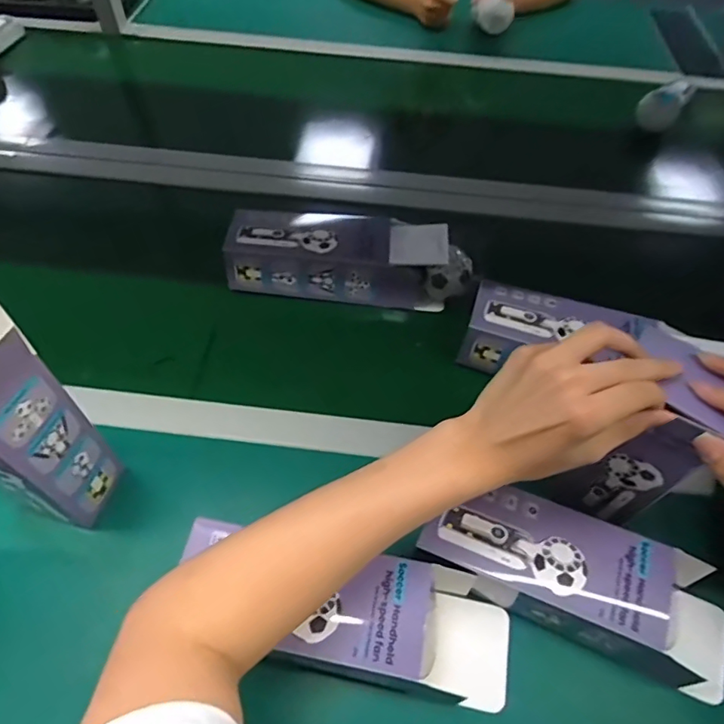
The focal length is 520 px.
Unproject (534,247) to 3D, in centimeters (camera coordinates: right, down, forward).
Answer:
(28.2, -18.7, 85.3)

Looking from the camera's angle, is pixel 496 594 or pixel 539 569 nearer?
pixel 539 569

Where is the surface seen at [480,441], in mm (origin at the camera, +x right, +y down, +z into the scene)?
(79, 53, 346)

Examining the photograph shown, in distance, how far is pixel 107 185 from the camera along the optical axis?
2.664ft

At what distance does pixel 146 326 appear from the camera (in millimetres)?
629

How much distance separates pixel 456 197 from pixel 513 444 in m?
0.696

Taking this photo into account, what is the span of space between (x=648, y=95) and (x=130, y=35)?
3.160 ft

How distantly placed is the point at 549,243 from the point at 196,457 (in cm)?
61.6

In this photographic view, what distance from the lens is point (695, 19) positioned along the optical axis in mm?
1141

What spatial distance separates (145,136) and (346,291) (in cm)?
76.8

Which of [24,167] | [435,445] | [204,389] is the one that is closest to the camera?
[435,445]

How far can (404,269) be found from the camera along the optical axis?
2.011 ft

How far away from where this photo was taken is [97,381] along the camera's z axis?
22.56 inches

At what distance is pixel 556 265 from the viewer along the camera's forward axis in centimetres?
85.2

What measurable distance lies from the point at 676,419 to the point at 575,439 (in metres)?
0.085

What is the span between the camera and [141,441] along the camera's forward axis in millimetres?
520

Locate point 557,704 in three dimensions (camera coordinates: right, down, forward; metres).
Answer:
(0.158, 0.275, 0.419)

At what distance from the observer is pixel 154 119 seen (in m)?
1.076

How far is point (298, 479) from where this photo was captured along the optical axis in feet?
1.735

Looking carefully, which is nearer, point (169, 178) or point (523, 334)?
point (523, 334)

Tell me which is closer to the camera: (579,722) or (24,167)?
(579,722)

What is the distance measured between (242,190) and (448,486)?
0.660 metres

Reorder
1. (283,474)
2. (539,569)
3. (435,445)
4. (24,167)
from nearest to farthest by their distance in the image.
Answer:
1. (435,445)
2. (539,569)
3. (283,474)
4. (24,167)
